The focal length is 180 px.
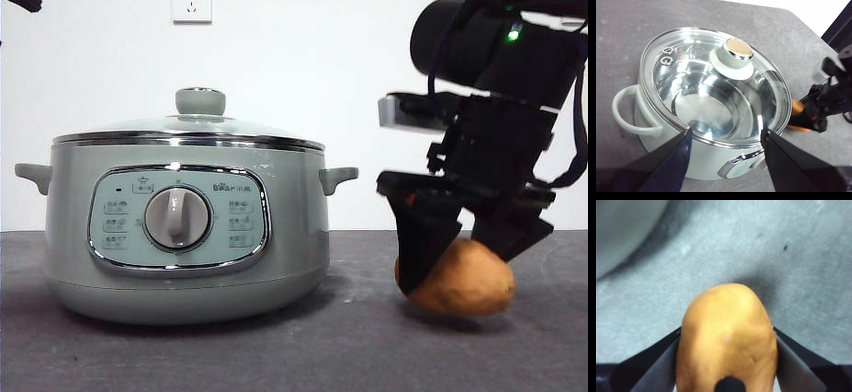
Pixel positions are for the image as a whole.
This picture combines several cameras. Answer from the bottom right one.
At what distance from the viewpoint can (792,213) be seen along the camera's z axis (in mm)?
157

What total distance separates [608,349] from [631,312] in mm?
39

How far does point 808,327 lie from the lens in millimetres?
154

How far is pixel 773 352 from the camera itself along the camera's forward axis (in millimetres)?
95

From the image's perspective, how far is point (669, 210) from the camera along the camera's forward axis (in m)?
0.163

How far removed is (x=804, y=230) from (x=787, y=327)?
0.085 metres

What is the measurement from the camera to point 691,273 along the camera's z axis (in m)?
0.160

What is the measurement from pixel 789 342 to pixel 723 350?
4.5 cm

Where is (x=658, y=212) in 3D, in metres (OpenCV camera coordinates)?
(-0.051, -0.061, 0.133)

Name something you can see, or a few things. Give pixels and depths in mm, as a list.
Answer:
- orange-brown potato (726,331): 83 mm

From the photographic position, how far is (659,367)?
8.7 centimetres

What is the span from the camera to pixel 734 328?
0.084m

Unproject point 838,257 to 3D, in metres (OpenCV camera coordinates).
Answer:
(0.095, -0.032, 0.154)

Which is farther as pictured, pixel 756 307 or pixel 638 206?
pixel 638 206

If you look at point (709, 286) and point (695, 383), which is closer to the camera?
point (695, 383)

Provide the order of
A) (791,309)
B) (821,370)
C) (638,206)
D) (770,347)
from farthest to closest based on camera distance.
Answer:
(791,309) > (638,206) > (770,347) > (821,370)

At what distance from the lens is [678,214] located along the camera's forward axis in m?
0.162

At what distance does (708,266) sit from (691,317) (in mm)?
75
